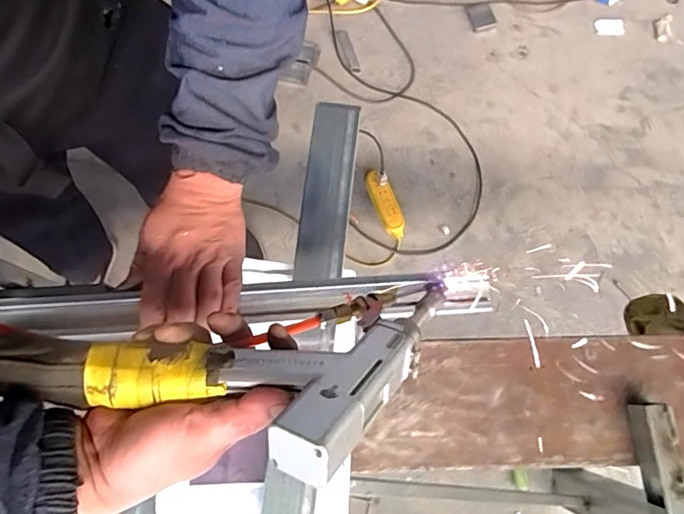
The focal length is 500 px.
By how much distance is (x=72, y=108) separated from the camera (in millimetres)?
489

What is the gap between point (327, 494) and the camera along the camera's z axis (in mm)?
549

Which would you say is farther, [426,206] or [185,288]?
[426,206]

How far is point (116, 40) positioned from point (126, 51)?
0.090 ft

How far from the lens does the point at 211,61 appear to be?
407mm

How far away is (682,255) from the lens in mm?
1286

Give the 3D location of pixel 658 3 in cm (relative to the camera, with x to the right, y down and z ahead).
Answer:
(92.4, -73.8, 146.1)

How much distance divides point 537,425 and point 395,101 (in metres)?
1.033

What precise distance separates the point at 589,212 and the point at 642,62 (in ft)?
1.617

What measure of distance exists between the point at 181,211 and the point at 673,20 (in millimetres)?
1661

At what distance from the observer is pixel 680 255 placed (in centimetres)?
128.6

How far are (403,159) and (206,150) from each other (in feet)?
3.251

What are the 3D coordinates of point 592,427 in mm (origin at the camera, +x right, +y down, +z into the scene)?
(292, 199, 584)

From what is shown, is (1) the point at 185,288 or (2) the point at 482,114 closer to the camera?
(1) the point at 185,288

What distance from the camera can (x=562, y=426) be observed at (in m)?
0.584

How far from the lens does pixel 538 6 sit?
1492 mm

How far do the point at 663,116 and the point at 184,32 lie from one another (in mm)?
1490

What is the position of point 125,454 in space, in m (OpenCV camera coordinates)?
(-0.129, 0.118, 0.299)

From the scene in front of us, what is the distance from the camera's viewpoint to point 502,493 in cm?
81.6

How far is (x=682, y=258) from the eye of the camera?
1.283 meters

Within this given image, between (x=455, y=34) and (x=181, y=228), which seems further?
(x=455, y=34)

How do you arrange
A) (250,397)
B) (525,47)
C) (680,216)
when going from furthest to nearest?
1. (525,47)
2. (680,216)
3. (250,397)

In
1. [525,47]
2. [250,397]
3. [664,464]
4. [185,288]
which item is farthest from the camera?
[525,47]
